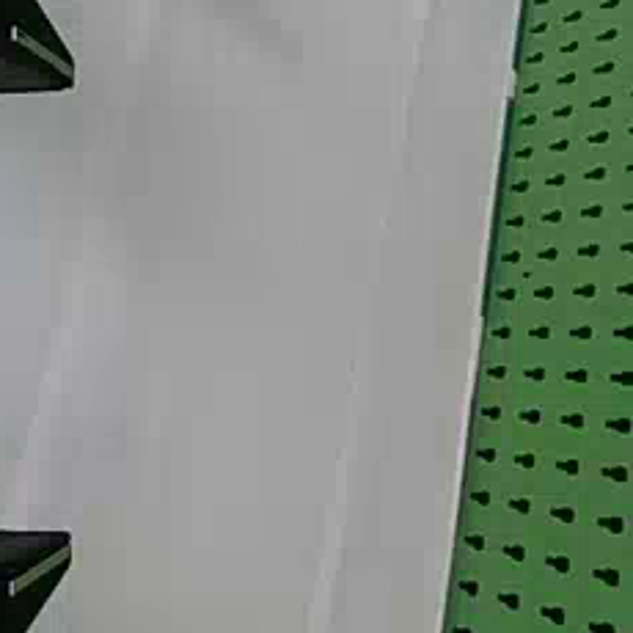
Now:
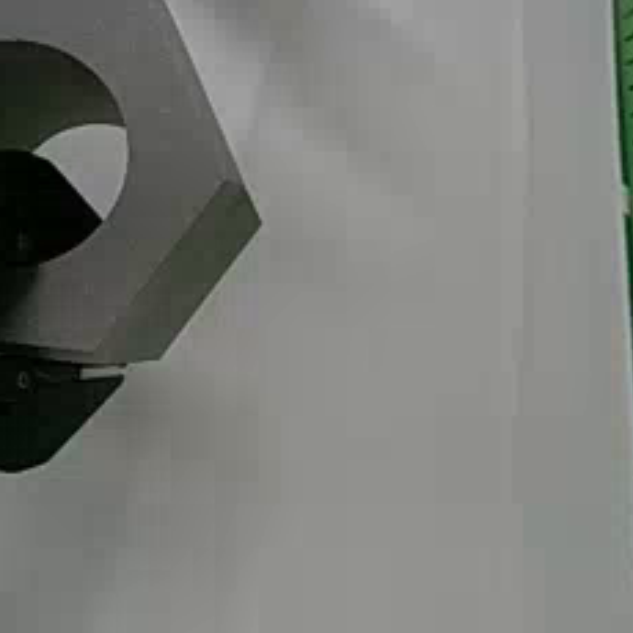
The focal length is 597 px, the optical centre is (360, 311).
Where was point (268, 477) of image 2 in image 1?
[173, 286]
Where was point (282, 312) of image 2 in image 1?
[189, 158]
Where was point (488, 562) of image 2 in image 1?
[342, 366]
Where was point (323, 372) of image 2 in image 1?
[221, 210]
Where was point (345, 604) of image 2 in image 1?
[228, 381]
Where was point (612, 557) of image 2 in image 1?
[444, 375]
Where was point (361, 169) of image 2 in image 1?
[266, 36]
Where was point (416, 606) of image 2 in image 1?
[282, 390]
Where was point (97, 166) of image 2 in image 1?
hidden
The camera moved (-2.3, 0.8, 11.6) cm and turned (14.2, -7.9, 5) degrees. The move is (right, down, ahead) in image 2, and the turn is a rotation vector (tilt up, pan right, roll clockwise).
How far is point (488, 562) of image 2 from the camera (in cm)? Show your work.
Same point in image 1: (342, 366)
Lens distortion: small
Without the rotation = (342, 366) rotated by (-14.2, 7.9, -5) degrees = (438, 521)
Shift in x = 438 − 488 = -50 px
Pixels from centre = 438 − 360 = 78 px
Depth = (focal length × move right − pixels from centre × move ahead) / shift = (597 × (-2.3) − 78 × 11.6) / (-50) = (-1373.1 − 904.8) / (-50) = -2277.9 / (-50) = 45.6 cm
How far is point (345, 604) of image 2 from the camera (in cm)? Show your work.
Same point in image 1: (228, 381)
Lens distortion: small
Without the rotation = (228, 381) rotated by (-14.2, 7.9, -5) degrees = (320, 544)
Shift in y = 544 − 604 = -60 px
Pixels from centre = 544 − 311 = 233 px
Depth = (focal length × move down − pixels from centre × move ahead) / shift = (597 × 0.8 − 233 × 11.6) / (-60) = (477.6 − 2702.8) / (-60) = -2225.2 / (-60) = 37.1 cm
